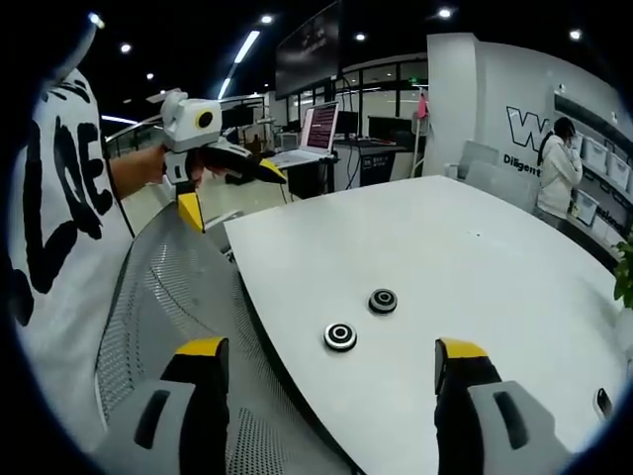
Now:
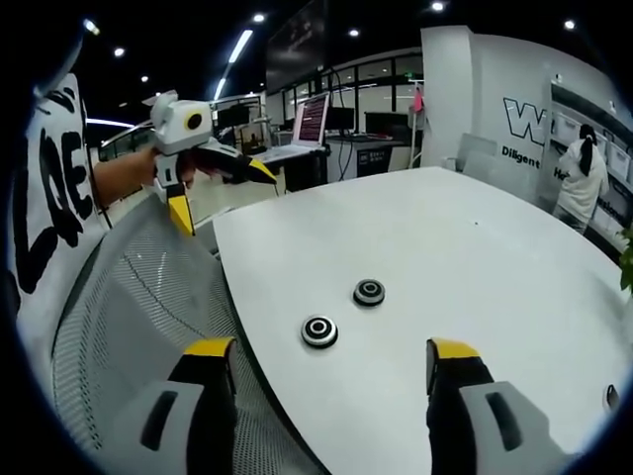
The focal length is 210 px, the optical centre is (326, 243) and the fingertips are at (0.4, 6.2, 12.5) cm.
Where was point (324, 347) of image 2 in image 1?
[345, 351]
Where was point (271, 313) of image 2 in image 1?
[293, 318]
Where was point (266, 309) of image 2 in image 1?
[288, 314]
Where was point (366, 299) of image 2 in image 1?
[381, 307]
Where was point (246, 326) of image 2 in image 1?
[269, 330]
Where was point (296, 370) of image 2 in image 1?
[320, 371]
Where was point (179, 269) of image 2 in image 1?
[194, 268]
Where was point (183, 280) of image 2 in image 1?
[198, 279]
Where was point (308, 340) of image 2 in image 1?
[330, 345]
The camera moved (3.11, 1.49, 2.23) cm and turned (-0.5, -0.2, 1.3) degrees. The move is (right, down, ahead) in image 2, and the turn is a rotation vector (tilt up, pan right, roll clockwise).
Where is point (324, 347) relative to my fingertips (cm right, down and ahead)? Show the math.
In image 1: (345, 351)
Lens distortion: too large to triangulate
Estimated depth ≈ 22.4 cm
Right of the camera ≈ -0.3 cm
Down from the camera ≈ 12.3 cm
Offset = (right, down, depth) - fingertips = (-0.3, 12.3, 22.4) - (0.4, 6.2, 12.5) = (-0.7, 6.1, 9.9) cm
Between the fingers? no
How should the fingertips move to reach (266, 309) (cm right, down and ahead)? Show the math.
In image 1: (288, 314)
Lens distortion: too large to triangulate
Estimated depth ≈ 28.2 cm
Right of the camera ≈ -8.7 cm
Down from the camera ≈ 9.5 cm
Offset = (right, down, depth) - fingertips = (-8.7, 9.5, 28.2) - (0.4, 6.2, 12.5) = (-9.1, 3.3, 15.7) cm
Between the fingers? no
